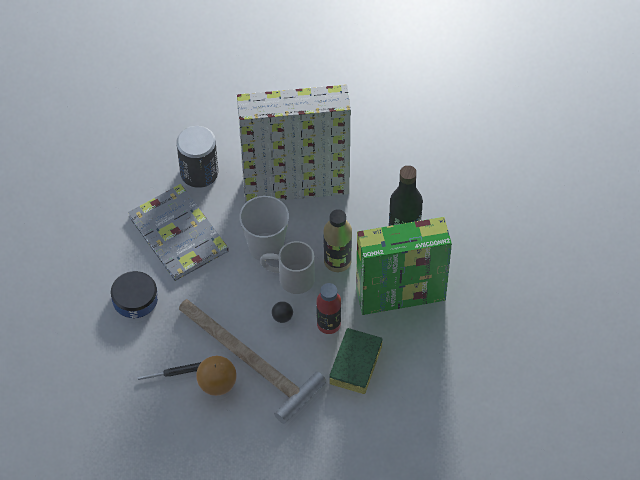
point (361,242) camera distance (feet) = 11
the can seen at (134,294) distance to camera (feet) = 11
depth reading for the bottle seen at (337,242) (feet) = 11
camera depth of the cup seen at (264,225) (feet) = 11
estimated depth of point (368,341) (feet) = 11
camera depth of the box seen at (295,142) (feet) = 11
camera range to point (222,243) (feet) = 11
